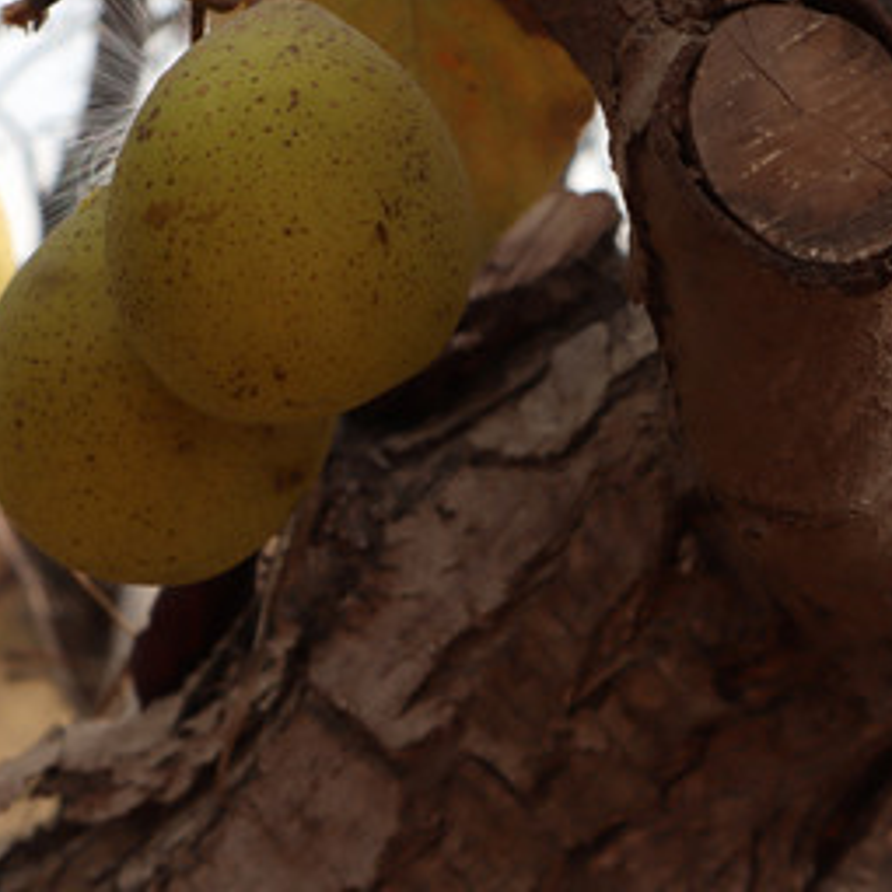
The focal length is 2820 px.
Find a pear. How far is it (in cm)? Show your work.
Location: (288, 222)
Edge pixels: (285, 418), (295, 1)
Apparent span = √((295 − 285)² + (418 − 1)²) = 417 px
Actual span ≈ 5.8 cm
Depth = focal length × actual span ÷ apparent span = 2820 × 5.8 ÷ 417 = 39.2 cm
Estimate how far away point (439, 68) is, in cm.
49.2
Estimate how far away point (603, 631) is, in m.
0.471
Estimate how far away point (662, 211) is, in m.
0.351
